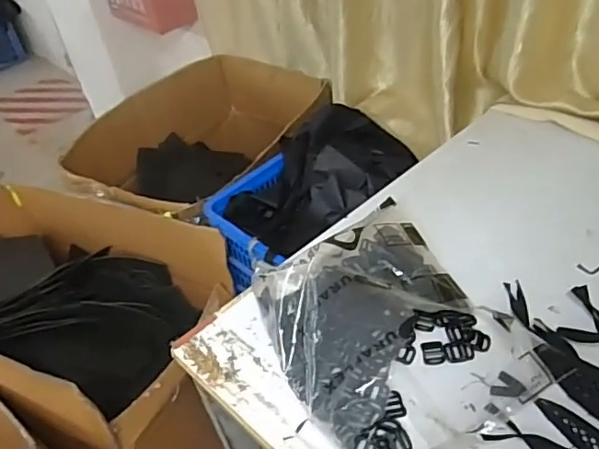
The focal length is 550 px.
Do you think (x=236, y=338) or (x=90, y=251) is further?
(x=90, y=251)

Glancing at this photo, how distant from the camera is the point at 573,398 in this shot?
568mm

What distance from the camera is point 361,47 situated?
51.91 inches

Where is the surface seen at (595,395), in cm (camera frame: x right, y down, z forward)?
(32.0, 18.4, 55.7)

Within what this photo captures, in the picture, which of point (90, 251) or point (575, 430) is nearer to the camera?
point (575, 430)

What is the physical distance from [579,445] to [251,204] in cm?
79.0

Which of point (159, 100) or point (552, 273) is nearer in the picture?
point (552, 273)

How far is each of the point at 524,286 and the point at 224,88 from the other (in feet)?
4.066

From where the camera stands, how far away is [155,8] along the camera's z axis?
180.8 centimetres

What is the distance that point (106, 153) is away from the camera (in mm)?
1493

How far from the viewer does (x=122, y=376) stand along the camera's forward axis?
3.749 feet

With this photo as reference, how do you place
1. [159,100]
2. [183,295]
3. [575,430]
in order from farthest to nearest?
[159,100]
[183,295]
[575,430]

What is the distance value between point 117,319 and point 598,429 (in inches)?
39.18

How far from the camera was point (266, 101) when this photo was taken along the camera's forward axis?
1.717 m

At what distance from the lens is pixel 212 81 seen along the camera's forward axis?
1.684 m

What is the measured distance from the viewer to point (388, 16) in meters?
1.265

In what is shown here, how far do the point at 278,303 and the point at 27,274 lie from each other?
0.823 metres

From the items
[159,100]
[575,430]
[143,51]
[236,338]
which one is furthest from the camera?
[143,51]

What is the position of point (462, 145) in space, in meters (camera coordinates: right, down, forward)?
(0.291, -0.136, 0.965)

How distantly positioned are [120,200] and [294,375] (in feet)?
2.437

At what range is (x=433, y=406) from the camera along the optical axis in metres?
0.598

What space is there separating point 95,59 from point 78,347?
1.302 metres

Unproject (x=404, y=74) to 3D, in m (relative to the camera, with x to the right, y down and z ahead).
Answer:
(0.257, -0.353, 1.330)
